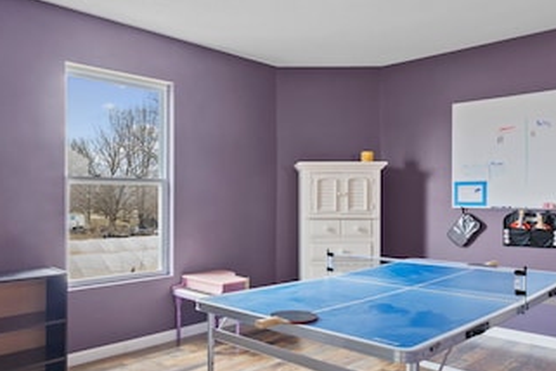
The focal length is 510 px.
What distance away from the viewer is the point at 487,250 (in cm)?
468

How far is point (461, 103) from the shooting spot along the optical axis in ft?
16.0

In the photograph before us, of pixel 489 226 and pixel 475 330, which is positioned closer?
pixel 475 330

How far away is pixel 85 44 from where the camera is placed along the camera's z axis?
372 centimetres

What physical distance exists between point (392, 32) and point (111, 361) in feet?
11.4

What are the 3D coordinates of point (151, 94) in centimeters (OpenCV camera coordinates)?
(-109, -77, 427)

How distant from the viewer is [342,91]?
5.41 meters

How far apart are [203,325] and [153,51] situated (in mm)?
2429

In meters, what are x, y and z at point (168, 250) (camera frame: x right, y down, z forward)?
(-0.95, 0.56, 4.29)

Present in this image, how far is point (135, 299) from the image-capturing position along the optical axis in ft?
13.1

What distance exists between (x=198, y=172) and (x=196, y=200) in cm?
25

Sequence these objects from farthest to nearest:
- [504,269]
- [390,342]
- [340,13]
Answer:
[340,13]
[504,269]
[390,342]

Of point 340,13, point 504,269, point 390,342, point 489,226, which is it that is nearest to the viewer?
point 390,342

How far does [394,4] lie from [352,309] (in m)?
2.48

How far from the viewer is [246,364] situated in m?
3.67

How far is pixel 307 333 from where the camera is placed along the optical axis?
1796 millimetres

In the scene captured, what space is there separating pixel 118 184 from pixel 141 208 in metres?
0.30

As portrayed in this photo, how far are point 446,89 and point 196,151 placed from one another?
245 centimetres

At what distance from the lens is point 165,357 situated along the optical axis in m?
3.79

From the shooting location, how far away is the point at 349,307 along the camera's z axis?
7.02ft

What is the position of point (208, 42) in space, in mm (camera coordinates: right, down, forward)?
(-627, -1259, 4482)

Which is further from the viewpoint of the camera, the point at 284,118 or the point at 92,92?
the point at 284,118

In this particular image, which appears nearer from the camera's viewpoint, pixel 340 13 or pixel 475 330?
pixel 475 330
